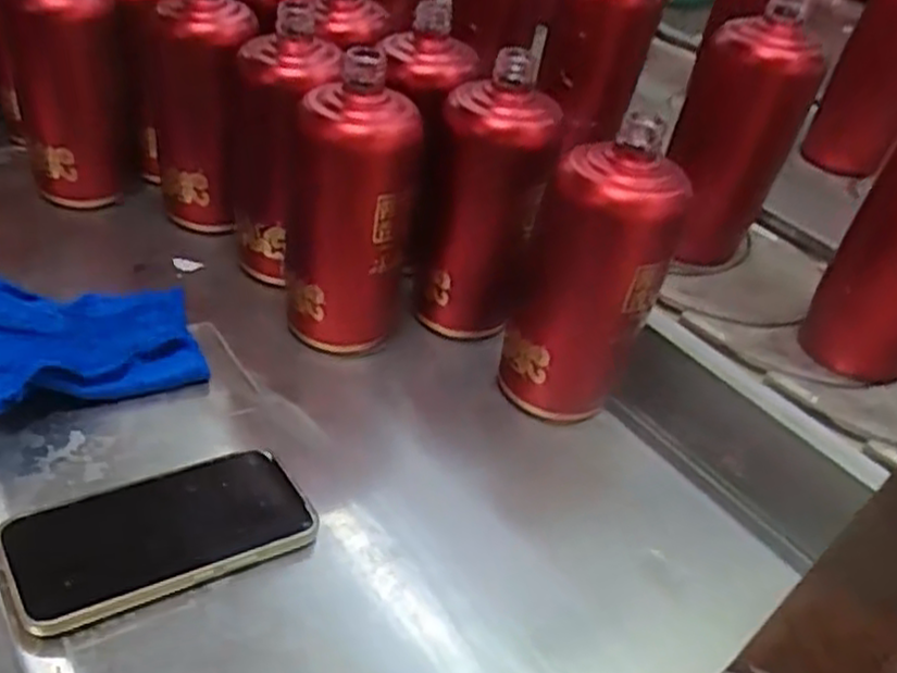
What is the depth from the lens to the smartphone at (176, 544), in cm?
42.8
